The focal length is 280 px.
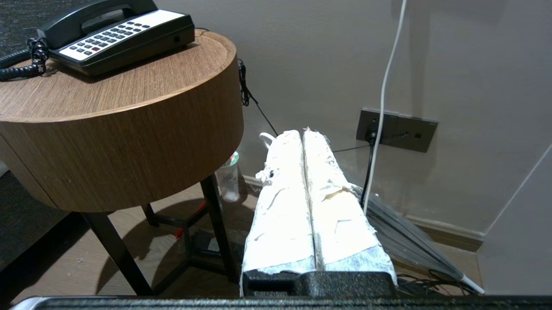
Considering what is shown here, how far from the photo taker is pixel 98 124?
1.051ft

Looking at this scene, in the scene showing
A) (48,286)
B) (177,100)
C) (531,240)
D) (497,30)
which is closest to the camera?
(177,100)

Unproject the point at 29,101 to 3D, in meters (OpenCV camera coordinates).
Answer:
(-0.331, -0.073, 0.363)

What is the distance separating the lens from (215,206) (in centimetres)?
55.9

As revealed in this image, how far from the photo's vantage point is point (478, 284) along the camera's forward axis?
0.76m

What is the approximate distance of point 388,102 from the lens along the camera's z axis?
652 mm

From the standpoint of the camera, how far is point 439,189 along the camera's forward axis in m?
0.75

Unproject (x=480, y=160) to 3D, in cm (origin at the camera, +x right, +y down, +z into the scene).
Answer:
(48.4, 1.1, 66.1)

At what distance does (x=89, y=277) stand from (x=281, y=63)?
0.80m

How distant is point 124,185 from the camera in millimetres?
384

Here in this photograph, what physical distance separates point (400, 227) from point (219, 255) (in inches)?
20.44

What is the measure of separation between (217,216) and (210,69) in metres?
0.30

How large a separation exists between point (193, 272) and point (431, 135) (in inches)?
28.75

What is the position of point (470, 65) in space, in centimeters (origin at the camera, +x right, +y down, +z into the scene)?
(38.2, -18.1, 54.7)

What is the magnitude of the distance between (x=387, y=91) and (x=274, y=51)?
0.929 ft

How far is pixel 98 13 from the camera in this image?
0.46 meters

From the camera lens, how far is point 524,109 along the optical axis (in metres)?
0.56

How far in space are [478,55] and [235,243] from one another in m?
0.78

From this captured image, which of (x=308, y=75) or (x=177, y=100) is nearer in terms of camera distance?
(x=177, y=100)

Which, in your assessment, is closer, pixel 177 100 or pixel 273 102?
pixel 177 100

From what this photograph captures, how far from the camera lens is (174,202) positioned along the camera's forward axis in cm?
102.9

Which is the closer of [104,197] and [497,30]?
[104,197]

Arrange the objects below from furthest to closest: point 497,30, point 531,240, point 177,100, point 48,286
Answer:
point 48,286, point 531,240, point 497,30, point 177,100
